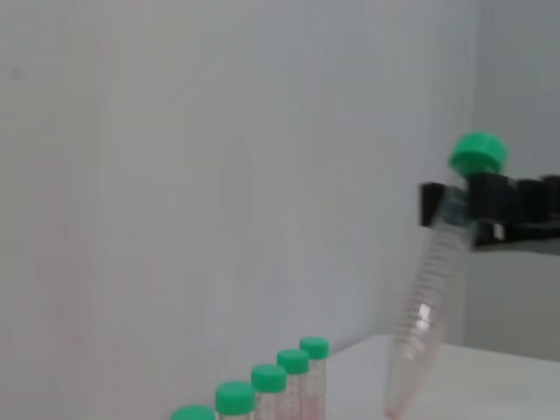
[request] Which is at less depth: the spot at pixel column 118, row 318 or the spot at pixel column 252, row 33?
[reply] The spot at pixel column 118, row 318
[request] Which is at less depth: the spot at pixel column 163, row 363 or the spot at pixel column 72, row 213?
[reply] The spot at pixel column 72, row 213
[request] Which is at less depth: the spot at pixel column 479, row 18 or the spot at pixel column 373, row 49?
[reply] The spot at pixel column 373, row 49
[request] Along the viewing direction, how far away is the spot at pixel column 318, row 93? No need to be exact.
[reply] 67 cm
[request] how far is it the spot at pixel column 252, row 33 to the spot at pixel column 373, row 49
No need to be exact.
[reply] 25 cm
